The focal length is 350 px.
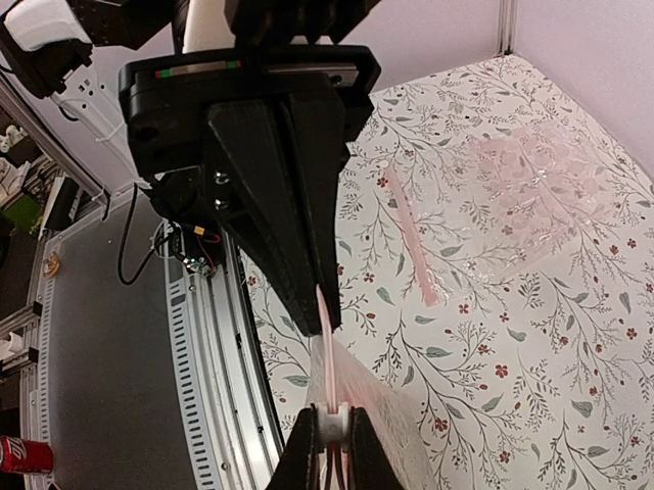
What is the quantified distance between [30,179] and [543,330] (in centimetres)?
143.9

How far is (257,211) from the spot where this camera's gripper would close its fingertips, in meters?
0.067

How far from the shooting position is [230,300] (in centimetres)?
49.4

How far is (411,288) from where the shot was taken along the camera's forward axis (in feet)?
1.455

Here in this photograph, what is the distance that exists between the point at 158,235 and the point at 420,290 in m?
0.469

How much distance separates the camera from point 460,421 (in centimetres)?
34.6

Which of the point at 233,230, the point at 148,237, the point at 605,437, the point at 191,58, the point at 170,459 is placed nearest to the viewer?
the point at 191,58

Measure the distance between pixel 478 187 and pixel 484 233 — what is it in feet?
0.271

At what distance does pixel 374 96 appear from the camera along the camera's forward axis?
658 mm

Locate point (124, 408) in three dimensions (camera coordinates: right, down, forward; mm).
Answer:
(-319, 259, 438)

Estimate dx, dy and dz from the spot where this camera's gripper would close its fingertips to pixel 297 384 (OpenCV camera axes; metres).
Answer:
(-0.039, 0.124, 0.317)

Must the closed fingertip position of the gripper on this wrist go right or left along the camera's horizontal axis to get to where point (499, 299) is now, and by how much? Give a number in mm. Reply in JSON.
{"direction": "right", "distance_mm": 218}

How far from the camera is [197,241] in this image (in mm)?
541

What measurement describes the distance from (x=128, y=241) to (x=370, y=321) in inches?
19.45

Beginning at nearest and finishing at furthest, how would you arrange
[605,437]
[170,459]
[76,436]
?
[605,437]
[170,459]
[76,436]

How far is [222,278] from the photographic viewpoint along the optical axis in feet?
1.697

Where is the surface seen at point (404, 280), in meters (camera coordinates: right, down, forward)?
(0.100, 0.049, 0.452)

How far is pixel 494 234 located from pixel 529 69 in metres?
0.459

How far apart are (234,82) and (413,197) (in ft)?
1.449

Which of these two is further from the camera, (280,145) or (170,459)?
(170,459)

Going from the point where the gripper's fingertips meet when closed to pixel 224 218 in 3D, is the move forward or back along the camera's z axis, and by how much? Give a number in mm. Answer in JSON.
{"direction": "forward", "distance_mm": 45}

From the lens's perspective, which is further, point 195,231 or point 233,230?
point 195,231

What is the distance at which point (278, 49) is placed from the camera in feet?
0.372

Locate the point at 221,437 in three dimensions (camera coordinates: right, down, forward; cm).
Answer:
(-14.0, 25.4, 39.3)

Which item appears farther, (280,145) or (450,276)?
(450,276)

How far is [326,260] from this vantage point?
11.0 cm

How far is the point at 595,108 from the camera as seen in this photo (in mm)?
518
